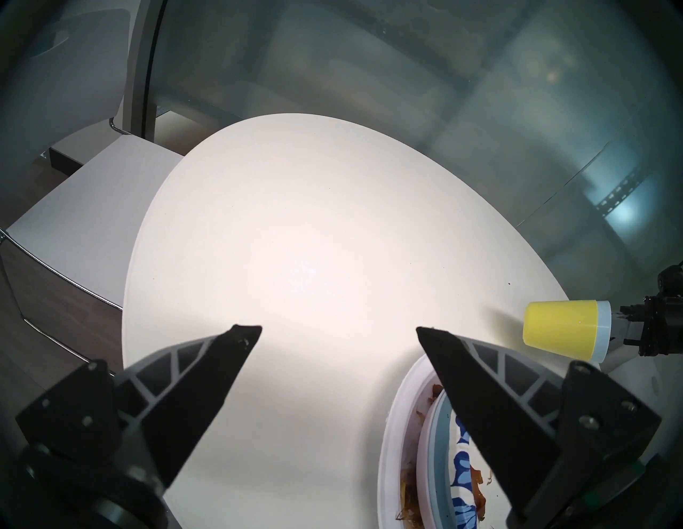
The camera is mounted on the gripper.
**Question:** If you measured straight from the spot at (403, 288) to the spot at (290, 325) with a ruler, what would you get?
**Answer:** 15 cm

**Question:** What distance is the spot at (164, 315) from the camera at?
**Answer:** 17 cm

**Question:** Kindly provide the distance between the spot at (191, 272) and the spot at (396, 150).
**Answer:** 54 cm

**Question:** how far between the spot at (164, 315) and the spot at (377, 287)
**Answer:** 20 cm

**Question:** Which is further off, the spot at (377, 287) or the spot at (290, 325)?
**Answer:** the spot at (377, 287)

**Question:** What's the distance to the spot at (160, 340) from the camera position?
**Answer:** 15 cm

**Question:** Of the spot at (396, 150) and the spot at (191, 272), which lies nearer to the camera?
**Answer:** the spot at (191, 272)

